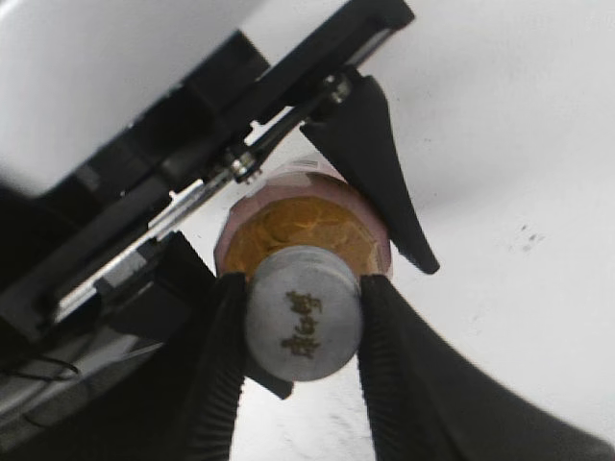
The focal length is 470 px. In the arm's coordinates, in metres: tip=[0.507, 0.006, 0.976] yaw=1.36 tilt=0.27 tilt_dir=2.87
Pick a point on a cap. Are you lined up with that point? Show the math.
Cap: at (303, 326)
Where the gripper would land: (305, 311)
Error right in the image ~ 0.000 m
Error up in the image ~ 0.002 m
Image right, in the arm's axes = (cos(yaw), sin(yaw)) = (cos(1.36), sin(1.36)) = (0.209, 0.978)
Image up, in the arm's axes = (-sin(yaw), cos(yaw)) = (-0.978, 0.209)
Move = error right * image right + error up * image up = 0.000 * (0.209, 0.978) + 0.002 * (-0.978, 0.209) = (-0.002, 0.000) m
Target = tip + move = (0.507, 0.006) + (-0.002, 0.000) = (0.505, 0.006) m
Distance to move = sqrt((-0.002)**2 + 0.000**2) = 0.002 m
Lined up (within 0.02 m)? 0.002 < 0.02, so yes
